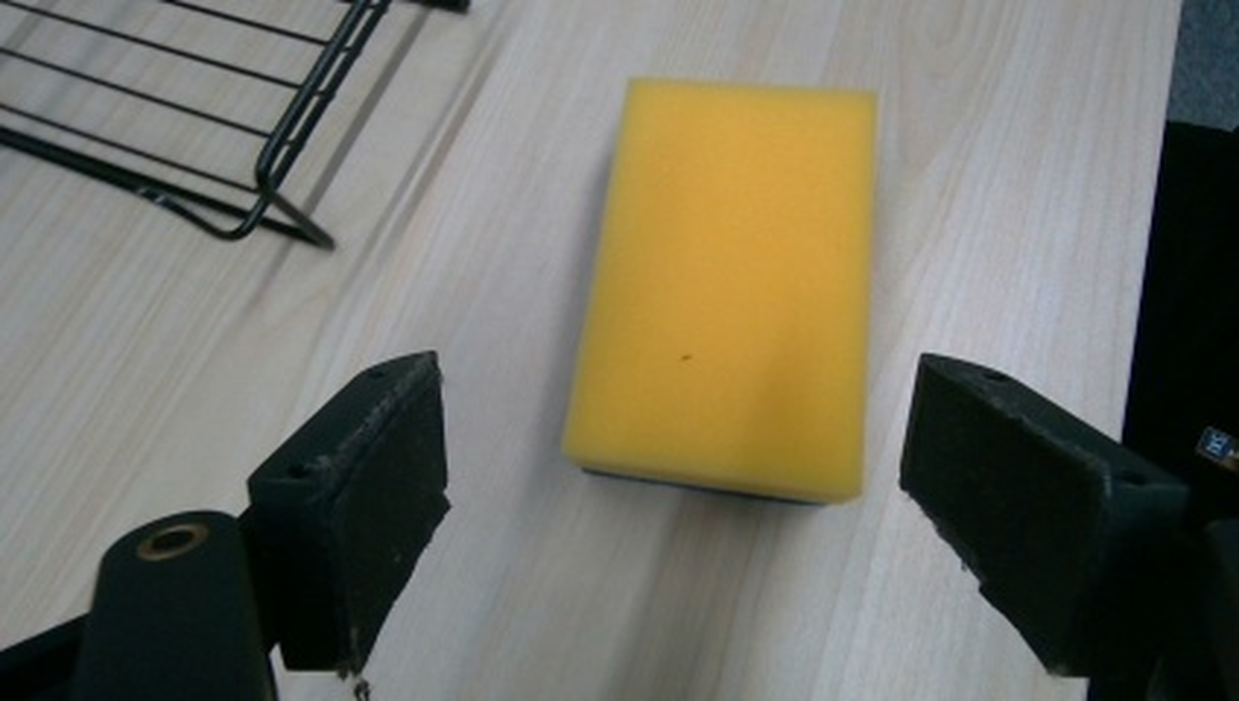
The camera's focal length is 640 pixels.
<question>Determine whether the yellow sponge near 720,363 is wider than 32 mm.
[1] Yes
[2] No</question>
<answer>[1] Yes</answer>
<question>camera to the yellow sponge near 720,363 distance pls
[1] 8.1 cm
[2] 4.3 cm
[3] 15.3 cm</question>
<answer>[3] 15.3 cm</answer>
